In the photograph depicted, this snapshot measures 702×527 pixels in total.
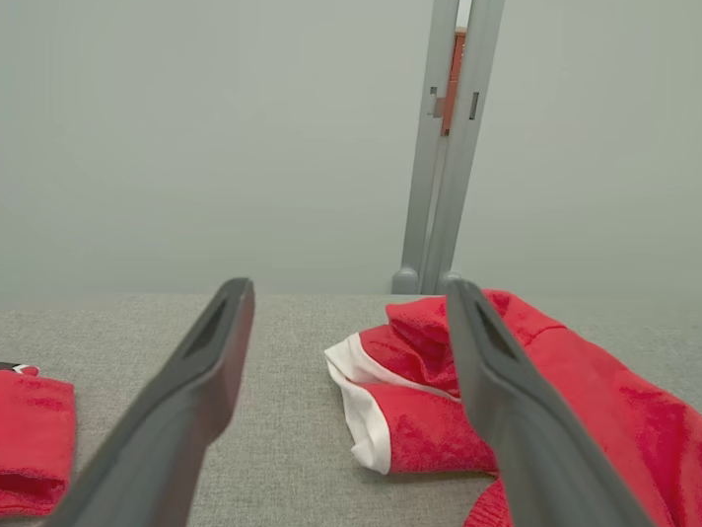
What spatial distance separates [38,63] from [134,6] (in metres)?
0.137

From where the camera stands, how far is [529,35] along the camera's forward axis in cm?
58.4

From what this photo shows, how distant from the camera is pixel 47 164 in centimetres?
60.6

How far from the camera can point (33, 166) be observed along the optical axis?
23.85 inches

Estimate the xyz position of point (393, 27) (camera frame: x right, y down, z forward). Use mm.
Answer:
(51, -283, 575)

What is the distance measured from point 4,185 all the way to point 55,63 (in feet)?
0.597

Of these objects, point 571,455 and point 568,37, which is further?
point 568,37

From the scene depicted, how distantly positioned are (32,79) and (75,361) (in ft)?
1.427

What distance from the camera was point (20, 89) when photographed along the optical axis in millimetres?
564

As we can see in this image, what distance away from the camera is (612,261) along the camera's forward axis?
737mm

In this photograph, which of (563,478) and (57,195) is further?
(57,195)

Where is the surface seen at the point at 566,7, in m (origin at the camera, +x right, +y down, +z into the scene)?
(0.255, -0.303, 0.571)

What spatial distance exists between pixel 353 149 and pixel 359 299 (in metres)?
0.293

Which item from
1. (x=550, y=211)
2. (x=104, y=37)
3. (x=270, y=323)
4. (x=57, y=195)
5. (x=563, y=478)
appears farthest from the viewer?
(x=550, y=211)

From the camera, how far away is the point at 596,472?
0.064m

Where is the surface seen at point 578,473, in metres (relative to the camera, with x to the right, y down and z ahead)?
(0.031, 0.028, 0.064)

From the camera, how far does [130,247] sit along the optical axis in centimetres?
67.1

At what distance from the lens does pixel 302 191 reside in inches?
25.85

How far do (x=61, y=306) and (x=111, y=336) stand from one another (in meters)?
0.072

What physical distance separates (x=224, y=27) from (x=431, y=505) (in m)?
0.546

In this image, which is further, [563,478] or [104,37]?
[104,37]

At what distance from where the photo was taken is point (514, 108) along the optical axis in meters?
0.622

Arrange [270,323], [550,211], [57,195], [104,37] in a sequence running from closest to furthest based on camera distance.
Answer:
[270,323] < [104,37] < [57,195] < [550,211]
